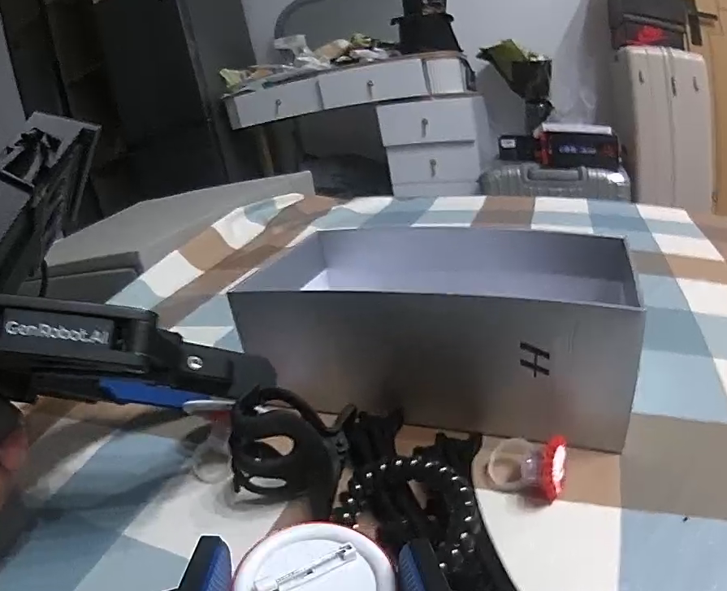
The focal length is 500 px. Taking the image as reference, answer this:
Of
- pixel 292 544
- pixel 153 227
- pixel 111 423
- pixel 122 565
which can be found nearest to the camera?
pixel 292 544

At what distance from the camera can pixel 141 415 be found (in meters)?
0.265

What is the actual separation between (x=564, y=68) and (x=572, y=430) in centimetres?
209.8

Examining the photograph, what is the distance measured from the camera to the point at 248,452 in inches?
6.85

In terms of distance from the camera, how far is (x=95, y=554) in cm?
16.5

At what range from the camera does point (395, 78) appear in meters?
1.668

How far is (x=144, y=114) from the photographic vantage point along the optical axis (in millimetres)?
2029

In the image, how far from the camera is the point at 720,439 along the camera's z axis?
0.582ft

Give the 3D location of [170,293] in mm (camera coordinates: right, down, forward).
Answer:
(-189, -7, 472)

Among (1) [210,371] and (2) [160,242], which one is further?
(2) [160,242]

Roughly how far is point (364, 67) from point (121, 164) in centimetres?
136.1

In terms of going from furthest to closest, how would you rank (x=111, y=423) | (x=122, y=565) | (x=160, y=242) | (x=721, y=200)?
(x=721, y=200), (x=160, y=242), (x=111, y=423), (x=122, y=565)

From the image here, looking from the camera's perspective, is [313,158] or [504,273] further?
[313,158]

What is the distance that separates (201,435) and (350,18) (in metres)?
2.180

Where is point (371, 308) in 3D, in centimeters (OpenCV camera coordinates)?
(0.3, 0.5, 20.6)

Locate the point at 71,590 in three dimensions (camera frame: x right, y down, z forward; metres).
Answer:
(-0.116, 0.110, 0.147)

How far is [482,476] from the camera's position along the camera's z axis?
183 millimetres

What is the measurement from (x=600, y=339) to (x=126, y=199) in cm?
261.4

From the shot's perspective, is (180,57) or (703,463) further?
(180,57)

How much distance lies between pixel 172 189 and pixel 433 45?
1.291 m

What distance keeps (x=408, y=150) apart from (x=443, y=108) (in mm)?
210

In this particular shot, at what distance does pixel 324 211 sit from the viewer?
64.9cm

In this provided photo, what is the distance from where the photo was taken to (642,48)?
1306mm
